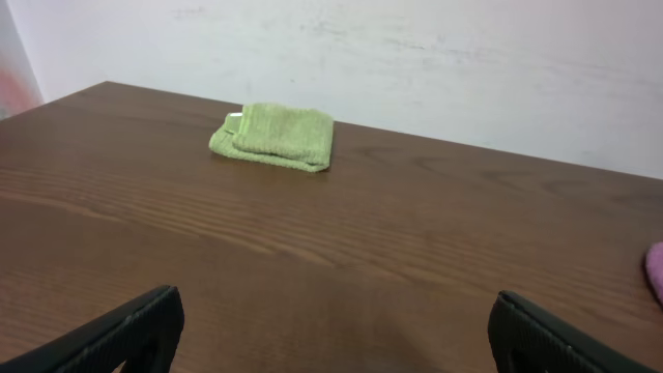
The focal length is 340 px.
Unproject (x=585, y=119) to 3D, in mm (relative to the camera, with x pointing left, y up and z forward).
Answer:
(-431, 115, 571)

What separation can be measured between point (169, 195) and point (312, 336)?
238mm

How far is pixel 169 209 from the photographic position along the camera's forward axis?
0.366 metres

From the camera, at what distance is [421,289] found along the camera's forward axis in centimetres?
31.5

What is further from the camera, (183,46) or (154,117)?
(183,46)

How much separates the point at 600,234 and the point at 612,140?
259 mm

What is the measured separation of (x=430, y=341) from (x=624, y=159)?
0.572 meters

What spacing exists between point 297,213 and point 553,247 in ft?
0.990

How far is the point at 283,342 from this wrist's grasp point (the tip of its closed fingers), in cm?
18.5

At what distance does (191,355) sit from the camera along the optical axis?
0.783 feet

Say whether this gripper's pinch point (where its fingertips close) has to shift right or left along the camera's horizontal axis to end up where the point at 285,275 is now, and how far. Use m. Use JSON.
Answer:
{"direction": "left", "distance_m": 0.044}

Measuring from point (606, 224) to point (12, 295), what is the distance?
64.3 cm

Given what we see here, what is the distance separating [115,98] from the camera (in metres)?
0.593

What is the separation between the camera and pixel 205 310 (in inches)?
10.65

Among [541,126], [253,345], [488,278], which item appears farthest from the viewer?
[541,126]

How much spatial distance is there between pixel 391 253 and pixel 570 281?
7.44 inches

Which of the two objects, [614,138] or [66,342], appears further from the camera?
[614,138]

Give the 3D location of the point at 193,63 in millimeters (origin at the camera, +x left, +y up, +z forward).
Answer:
(262, 228, 622)

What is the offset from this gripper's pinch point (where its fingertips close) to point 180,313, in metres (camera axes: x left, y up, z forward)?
(0.044, -0.003, 0.002)

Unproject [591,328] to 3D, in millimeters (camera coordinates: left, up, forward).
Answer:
(-231, -128, 300)

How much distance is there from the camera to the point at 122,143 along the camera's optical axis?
471 mm

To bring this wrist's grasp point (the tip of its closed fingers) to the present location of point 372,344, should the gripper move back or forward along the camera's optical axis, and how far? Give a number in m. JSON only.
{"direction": "forward", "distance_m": 0.168}

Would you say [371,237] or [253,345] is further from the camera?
[371,237]

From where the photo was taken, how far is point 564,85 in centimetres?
54.9

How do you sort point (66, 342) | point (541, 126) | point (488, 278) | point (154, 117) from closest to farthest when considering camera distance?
point (66, 342), point (488, 278), point (154, 117), point (541, 126)

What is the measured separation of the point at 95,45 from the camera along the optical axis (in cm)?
63.0

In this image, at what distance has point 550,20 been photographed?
20.00 inches
